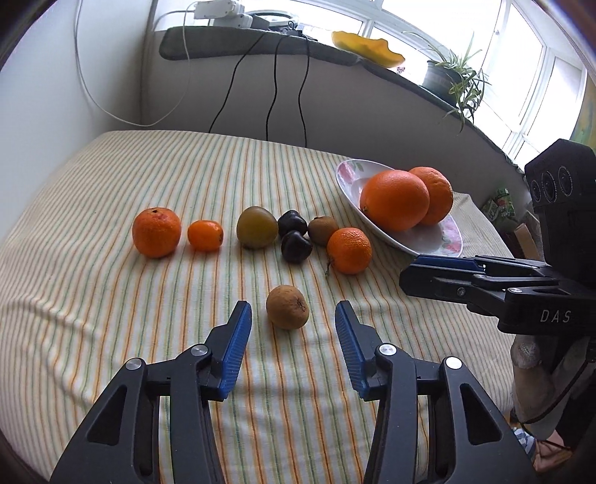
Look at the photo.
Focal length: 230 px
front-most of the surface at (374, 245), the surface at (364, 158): The surface at (374, 245).
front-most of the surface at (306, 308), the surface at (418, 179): The surface at (306, 308).
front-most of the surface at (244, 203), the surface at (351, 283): The surface at (351, 283).
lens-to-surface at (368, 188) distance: 215 millimetres.
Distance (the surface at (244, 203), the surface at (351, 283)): 126 millimetres.
